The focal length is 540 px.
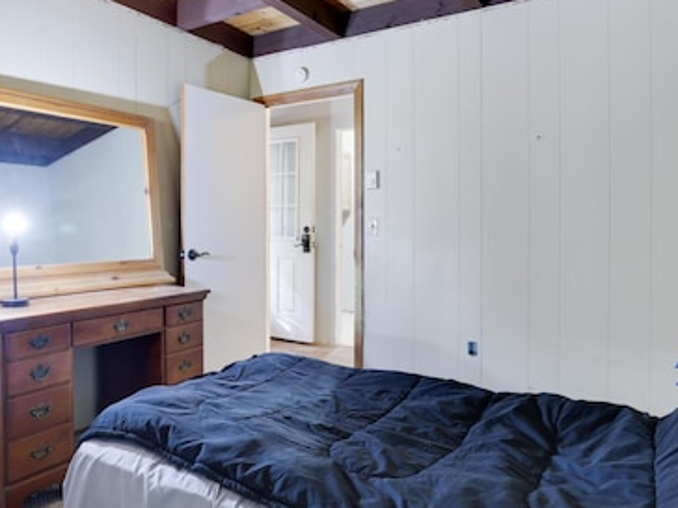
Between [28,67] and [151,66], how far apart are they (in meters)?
0.79

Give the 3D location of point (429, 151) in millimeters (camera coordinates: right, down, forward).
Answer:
(535, -632, 3338)

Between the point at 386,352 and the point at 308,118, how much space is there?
2.54 m

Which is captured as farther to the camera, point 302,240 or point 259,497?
point 302,240

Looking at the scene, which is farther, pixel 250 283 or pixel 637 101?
pixel 250 283

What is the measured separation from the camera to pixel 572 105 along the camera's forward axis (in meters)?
2.94

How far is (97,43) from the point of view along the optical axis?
2.85 m

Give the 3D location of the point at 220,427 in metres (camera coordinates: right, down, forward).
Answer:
(-0.31, 0.44, 1.40)

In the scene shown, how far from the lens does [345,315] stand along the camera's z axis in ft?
17.9

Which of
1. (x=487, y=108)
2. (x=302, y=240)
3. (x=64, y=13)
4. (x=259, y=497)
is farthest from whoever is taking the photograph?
(x=302, y=240)

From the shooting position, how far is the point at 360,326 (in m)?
3.62

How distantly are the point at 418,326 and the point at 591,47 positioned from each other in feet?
5.93

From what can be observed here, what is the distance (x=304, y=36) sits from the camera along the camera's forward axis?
3704 millimetres

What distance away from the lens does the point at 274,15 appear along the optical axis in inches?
140

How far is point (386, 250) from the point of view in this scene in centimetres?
353

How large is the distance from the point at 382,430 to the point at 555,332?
6.12 ft

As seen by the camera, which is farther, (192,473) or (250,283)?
(250,283)

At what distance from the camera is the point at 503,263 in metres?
3.15

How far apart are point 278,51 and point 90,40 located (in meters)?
1.43

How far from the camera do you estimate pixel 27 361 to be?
2040 millimetres

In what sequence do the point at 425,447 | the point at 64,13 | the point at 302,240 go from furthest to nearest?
the point at 302,240 > the point at 64,13 > the point at 425,447

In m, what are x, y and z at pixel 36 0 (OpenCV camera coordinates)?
(-1.53, -1.28, 2.53)

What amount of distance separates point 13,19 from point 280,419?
2335 millimetres
